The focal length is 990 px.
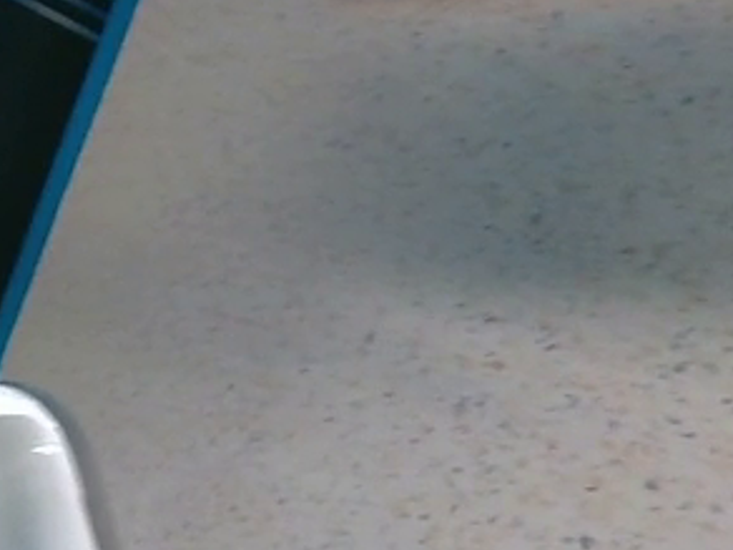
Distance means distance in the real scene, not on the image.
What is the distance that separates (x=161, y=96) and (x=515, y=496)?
418 millimetres

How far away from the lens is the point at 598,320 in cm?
32.0

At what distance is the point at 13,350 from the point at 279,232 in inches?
12.11

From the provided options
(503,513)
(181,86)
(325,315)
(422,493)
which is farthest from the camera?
(181,86)

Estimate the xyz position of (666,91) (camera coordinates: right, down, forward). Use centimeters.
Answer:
(9.7, -5.9, 33.4)

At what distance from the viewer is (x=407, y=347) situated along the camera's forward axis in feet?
1.25

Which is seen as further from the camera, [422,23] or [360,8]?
[360,8]

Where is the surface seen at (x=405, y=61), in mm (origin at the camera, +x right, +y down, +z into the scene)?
(17, -94, 451)

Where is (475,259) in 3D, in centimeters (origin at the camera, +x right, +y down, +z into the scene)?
(4.0, -0.5, 37.1)

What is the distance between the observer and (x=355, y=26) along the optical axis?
49.5cm

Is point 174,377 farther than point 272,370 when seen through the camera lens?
Yes

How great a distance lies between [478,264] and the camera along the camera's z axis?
0.37 meters

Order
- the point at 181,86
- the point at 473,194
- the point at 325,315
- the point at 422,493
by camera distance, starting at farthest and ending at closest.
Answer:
the point at 181,86, the point at 325,315, the point at 473,194, the point at 422,493

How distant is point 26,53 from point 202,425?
0.43m

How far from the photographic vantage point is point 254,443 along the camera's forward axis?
0.43m

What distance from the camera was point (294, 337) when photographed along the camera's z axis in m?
0.44

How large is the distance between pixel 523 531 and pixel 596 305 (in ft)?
0.25

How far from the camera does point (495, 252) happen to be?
365 mm

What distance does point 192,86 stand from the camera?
24.23 inches

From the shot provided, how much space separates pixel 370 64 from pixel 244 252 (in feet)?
0.36

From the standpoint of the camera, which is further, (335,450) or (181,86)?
(181,86)

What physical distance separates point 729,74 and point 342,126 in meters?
0.20

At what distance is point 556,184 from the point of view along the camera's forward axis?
1.168 feet
